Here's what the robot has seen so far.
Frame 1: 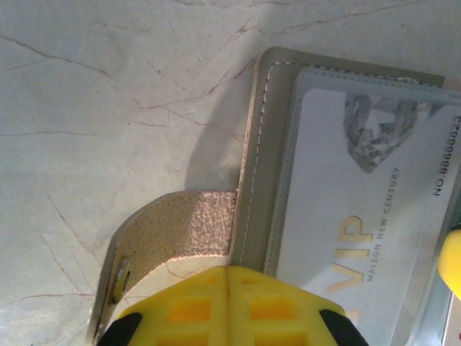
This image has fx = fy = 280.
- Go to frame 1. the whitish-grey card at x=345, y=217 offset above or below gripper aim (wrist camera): up by 24 mm
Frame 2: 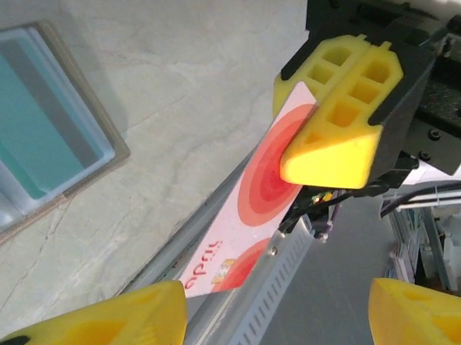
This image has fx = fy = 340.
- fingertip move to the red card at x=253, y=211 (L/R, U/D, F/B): left by 9 mm / up by 0 mm / forward by 42 mm
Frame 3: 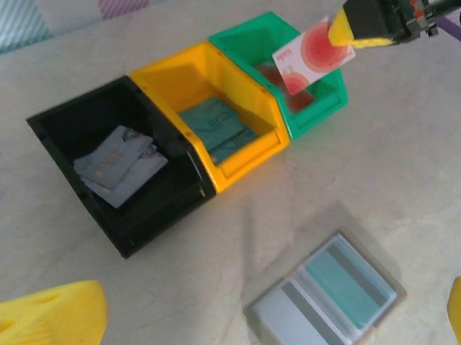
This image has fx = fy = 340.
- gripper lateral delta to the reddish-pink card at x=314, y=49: right by 44 mm
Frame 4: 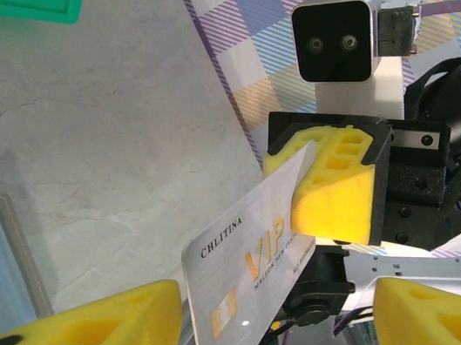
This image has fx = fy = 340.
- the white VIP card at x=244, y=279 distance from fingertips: 11 mm
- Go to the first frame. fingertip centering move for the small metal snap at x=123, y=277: left by 25 mm / up by 21 mm
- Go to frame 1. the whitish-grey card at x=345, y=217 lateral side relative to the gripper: right
